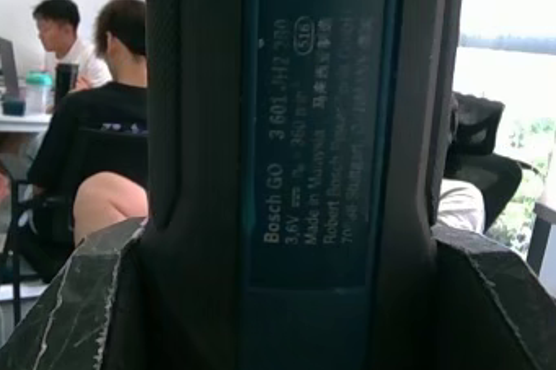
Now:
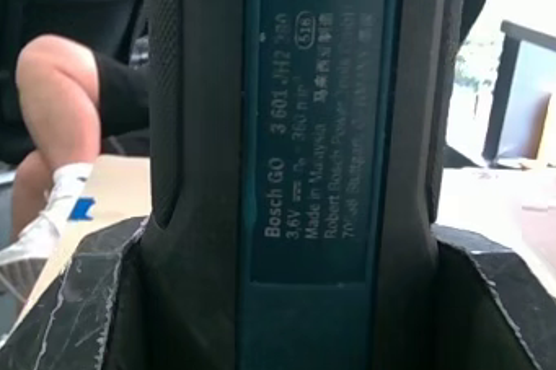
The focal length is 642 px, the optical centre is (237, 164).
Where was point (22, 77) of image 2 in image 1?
[79, 208]
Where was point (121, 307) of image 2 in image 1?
on the gripper
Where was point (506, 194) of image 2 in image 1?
out of view
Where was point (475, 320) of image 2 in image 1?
on the gripper
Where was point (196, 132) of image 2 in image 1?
on the gripper
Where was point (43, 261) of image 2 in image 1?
out of view
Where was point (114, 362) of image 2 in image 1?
on the gripper
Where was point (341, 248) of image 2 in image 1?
on the gripper
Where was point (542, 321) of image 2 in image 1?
on the gripper
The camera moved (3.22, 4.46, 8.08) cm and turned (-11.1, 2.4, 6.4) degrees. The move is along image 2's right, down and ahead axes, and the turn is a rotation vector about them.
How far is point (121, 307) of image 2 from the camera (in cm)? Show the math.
Same point in image 1: it moves with the camera, so can't triangulate
Estimated depth ≈ 6.9 cm
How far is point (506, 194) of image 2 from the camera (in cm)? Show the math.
Same point in image 1: out of view, so can't triangulate
Estimated depth ≈ 63.1 cm
